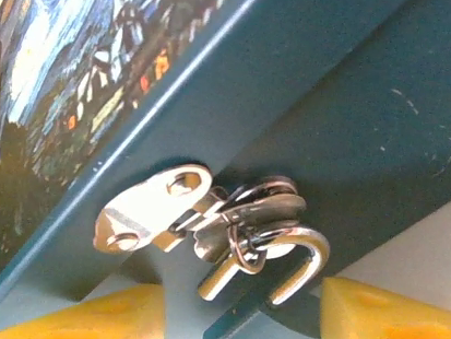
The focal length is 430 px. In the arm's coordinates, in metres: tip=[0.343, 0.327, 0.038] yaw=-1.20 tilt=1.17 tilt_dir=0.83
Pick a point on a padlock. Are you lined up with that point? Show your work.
Padlock: at (313, 245)
Going straight down, the gripper lands at: (241, 302)
Offset right in the image: about 0.024 m
Offset up in the image: about 0.007 m
Image right, in the arm's axes = (cos(yaw), sin(yaw)) = (cos(-1.20), sin(-1.20)) = (0.362, -0.932)
Image up, in the arm's axes = (-sin(yaw), cos(yaw)) = (0.932, 0.362)
Move = offset right * image right + offset up * image up = 0.024 * (0.362, -0.932) + 0.007 * (0.932, 0.362) = (0.015, -0.020) m
New position = tip + move = (0.343, 0.327) + (0.015, -0.020) = (0.358, 0.307) m
Distance to move = sqrt(0.015^2 + (-0.020)^2) = 0.025 m
Lined up (within 0.02 m)? 0.025 >= 0.02, so no
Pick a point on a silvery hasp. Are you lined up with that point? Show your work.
Silvery hasp: at (143, 210)
Going straight down, the gripper lands at: (241, 302)
Offset right in the image: about 0.019 m (measured in the arm's xy plane; from this camera angle, the point appears left of the landing spot)
Offset up in the image: about 0.007 m
Image right, in the arm's axes = (cos(yaw), sin(yaw)) = (cos(-1.20), sin(-1.20)) = (0.362, -0.932)
Image up, in the arm's axes = (-sin(yaw), cos(yaw)) = (0.932, 0.362)
Move = offset right * image right + offset up * image up = 0.019 * (0.362, -0.932) + 0.007 * (0.932, 0.362) = (0.013, -0.015) m
New position = tip + move = (0.343, 0.327) + (0.013, -0.015) = (0.356, 0.312) m
Distance to move = sqrt(0.013^2 + (-0.015)^2) = 0.01985 m
Lined up (within 0.02 m)? 0.01985 < 0.02, so yes
